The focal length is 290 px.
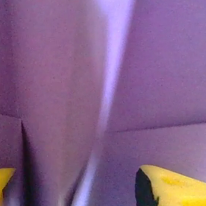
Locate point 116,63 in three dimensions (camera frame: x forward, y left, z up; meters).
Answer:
(0.106, -0.005, 0.014)

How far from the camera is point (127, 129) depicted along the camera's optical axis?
10.9cm

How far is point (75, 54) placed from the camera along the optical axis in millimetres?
102

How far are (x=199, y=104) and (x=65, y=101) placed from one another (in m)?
0.050

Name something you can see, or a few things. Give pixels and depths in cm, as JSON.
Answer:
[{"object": "paper plane", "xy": [58, 30], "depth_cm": 10.1}]

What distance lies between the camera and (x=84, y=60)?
103 millimetres

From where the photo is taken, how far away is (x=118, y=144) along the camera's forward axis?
109mm

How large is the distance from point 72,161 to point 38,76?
0.033 meters

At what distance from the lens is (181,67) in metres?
0.110

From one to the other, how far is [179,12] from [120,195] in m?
0.070

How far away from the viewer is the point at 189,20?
109 mm

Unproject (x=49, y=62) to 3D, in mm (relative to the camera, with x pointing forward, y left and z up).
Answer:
(101, 19, 14)

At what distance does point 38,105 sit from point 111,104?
0.026 meters

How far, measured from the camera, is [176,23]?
10.8cm

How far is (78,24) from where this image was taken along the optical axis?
0.101m

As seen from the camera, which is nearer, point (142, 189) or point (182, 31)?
point (142, 189)
